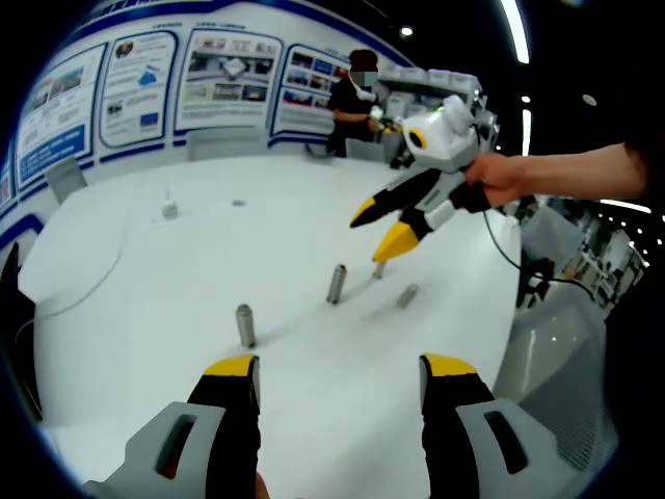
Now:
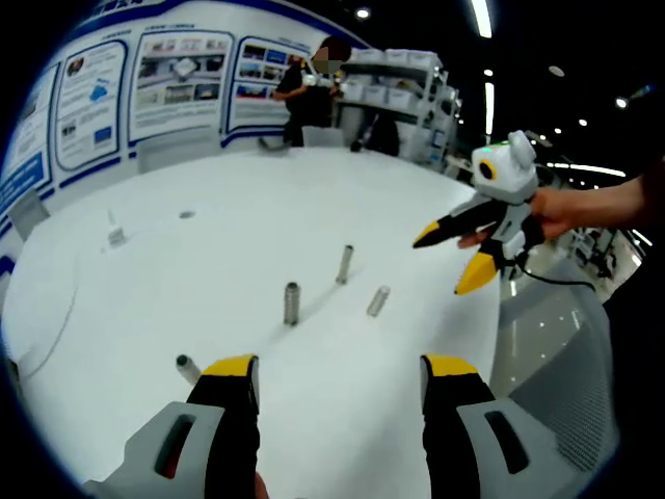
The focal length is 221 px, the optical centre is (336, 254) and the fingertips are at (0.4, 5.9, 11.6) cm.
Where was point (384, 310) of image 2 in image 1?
[412, 303]
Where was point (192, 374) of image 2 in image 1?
[249, 328]
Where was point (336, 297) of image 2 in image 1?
[372, 288]
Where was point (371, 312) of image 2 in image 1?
[401, 303]
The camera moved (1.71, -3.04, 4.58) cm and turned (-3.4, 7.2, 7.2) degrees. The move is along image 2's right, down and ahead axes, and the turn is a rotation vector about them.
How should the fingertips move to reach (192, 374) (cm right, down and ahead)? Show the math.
In image 1: (249, 328)
Lens distortion: too large to triangulate
Depth by eye: about 12.5 cm
Right of the camera: about -11.0 cm
Down from the camera: about 9.3 cm
From the fingertips = (right, down, depth) - fingertips = (-11.0, 9.3, 12.5) - (0.4, 5.9, 11.6) = (-11.4, 3.4, 0.9) cm
Between the fingers? no
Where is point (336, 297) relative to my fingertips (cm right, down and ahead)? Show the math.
In image 1: (372, 288)
Lens distortion: small
Corrected for the turn = (372, 288) rotated by (3.4, -7.2, -7.2) degrees = (347, 271)
Shift in y = 271 - 297 = -26 px
Pixels from centre = 271 - 254 = 17 px
Depth = (focal length * move down - pixels from centre * move ahead) / shift = (221 * (-3.04) - 17 * 4.58) / (-26) = (-671.84 - 77.86) / (-26) = -749.7 / (-26) = 28.8 cm
Right of the camera = (x - centre x) * depth / focal length = (336 - 336) * 28.8 / 221 = 0.0 cm
Down from the camera = (y - centre y) * depth / focal length = (297 - 254) * 28.8 / 221 = 5.6 cm
From the fingertips = (right, down, depth) - fingertips = (0.0, 5.6, 28.8) - (0.4, 5.9, 11.6) = (-0.4, -0.3, 17.2) cm
Between the fingers? no
